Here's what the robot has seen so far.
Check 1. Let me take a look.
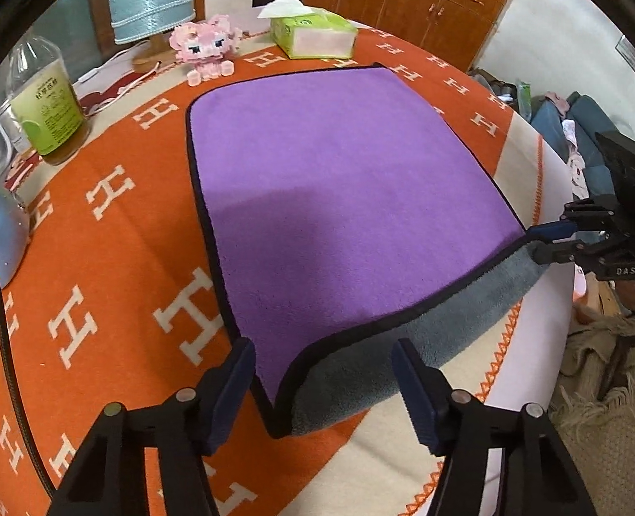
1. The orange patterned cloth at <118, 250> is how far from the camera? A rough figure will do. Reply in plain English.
Maybe 6 inches.
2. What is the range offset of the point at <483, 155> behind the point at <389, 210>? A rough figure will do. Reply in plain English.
by 3 inches
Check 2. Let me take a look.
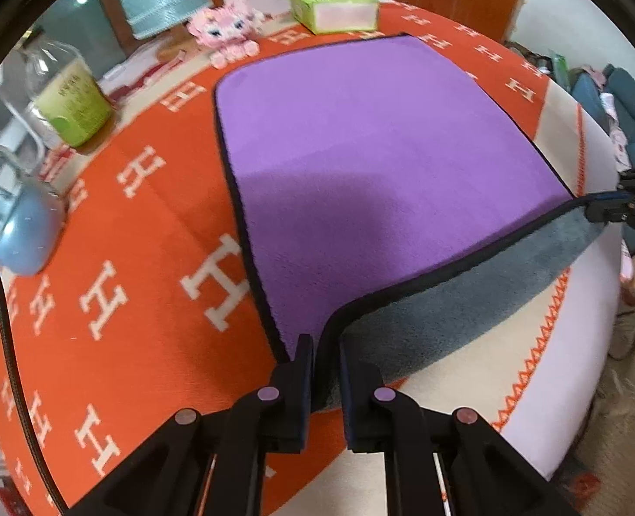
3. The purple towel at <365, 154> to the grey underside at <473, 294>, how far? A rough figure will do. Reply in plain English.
approx 5 inches
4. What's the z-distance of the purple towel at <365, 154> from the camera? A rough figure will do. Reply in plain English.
7 inches from the camera.
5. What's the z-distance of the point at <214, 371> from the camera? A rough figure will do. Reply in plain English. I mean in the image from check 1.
Depth: 3 inches.
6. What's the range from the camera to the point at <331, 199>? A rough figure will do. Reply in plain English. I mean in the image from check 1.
8 inches.
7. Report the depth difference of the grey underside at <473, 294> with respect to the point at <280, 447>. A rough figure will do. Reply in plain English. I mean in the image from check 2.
It's 3 inches farther away.
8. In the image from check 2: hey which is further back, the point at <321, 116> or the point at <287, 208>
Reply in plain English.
I'd go with the point at <321, 116>.
